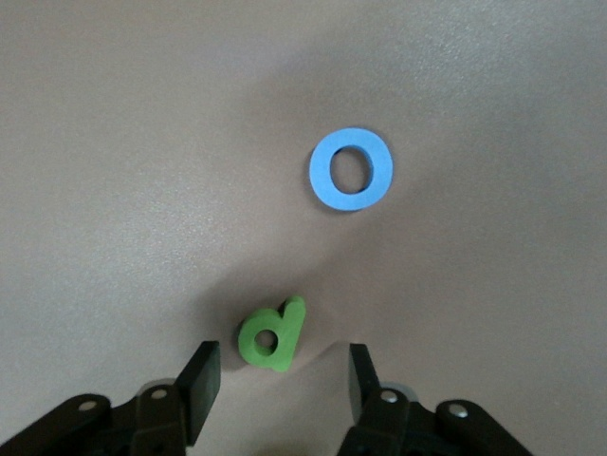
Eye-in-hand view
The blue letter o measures 0.03 meters across.
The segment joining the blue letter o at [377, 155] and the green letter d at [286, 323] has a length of 0.08 meters.
